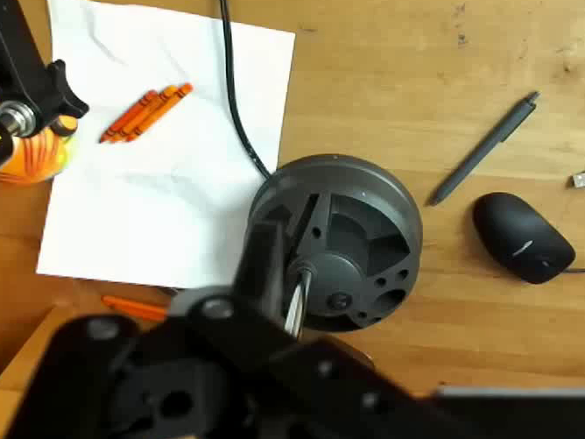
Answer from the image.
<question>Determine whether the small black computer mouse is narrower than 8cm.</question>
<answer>Yes</answer>
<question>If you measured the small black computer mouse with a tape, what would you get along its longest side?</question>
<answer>10.0cm</answer>
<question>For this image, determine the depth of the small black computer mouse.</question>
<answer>58.0cm</answer>
